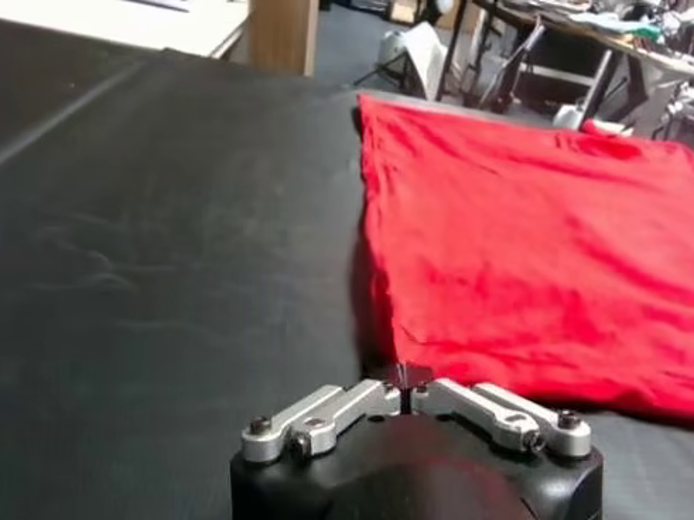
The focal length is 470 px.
**Question:** Which one is deeper in the image, pixel 515,440 or pixel 686,483?
(a) pixel 686,483
(b) pixel 515,440
**Answer:** a

**Question:** Which one is deeper in the image, pixel 23,312 or pixel 16,144?
(a) pixel 16,144
(b) pixel 23,312
**Answer:** a

**Question:** Which one is deeper in the image, pixel 115,133 or pixel 16,293?
(a) pixel 16,293
(b) pixel 115,133
**Answer:** b

**Question:** What distance separates pixel 209,116 from the camera?
(a) 437 millimetres
(b) 851 millimetres
(c) 1657 millimetres
**Answer:** a

**Question:** Not the pixel distance, the real one: how far is pixel 23,312 from pixel 686,483?
(a) 161 millimetres
(b) 315 millimetres
(c) 42 millimetres
(d) 83 millimetres
**Answer:** b

**Question:** Straight-line distance, pixel 115,133 to pixel 16,144?
(a) 116 millimetres
(b) 65 millimetres
**Answer:** b

